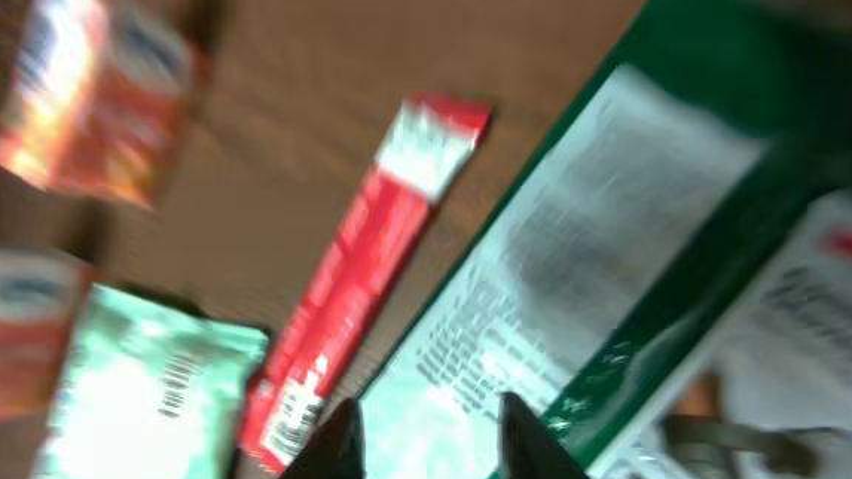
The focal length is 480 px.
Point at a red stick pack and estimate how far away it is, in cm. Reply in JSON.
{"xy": [353, 293], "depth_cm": 17.5}
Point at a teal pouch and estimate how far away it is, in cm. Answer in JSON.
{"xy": [115, 412], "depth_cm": 19.2}
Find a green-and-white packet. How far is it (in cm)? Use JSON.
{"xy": [591, 204], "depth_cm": 15.3}
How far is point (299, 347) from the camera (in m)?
0.183
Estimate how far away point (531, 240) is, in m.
0.157
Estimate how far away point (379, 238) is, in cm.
17.2
